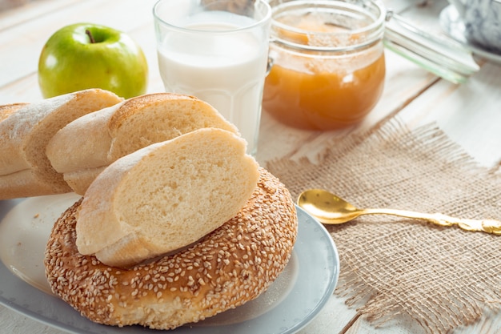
When the milk and point 18,248 are compared by camera distance, the farther is the milk.
The camera is separated from the sesame seed bun by 19 in.
The actual distance between the milk at 218,67 and the sesame seed bun at 182,271 is close to 7 in.
From the look of it, the green apple is 26 in from the camera.
Between point 306,177 and the bread slice at 126,133, the one that lies farther from the camera is point 306,177.
